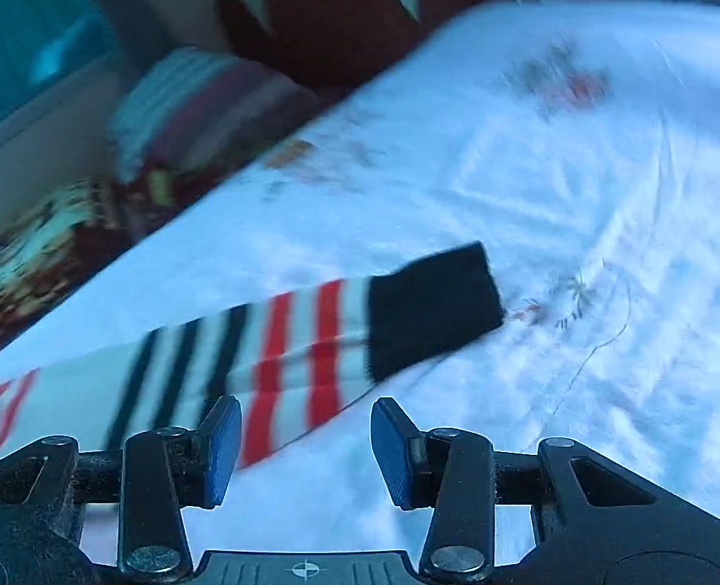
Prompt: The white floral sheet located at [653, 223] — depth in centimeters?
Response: Somewhere near 27 centimeters.

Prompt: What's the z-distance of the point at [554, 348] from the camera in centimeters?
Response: Estimated at 24 centimeters.

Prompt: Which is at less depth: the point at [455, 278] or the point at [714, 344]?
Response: Looks like the point at [714, 344].

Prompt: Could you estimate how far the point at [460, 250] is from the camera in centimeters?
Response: That's 31 centimeters.

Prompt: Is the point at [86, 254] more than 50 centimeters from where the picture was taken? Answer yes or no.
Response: yes

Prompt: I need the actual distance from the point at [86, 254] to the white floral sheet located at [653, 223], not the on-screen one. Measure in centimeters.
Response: Close to 122 centimeters.

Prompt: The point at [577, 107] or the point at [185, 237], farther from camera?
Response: The point at [185, 237] is the more distant one.

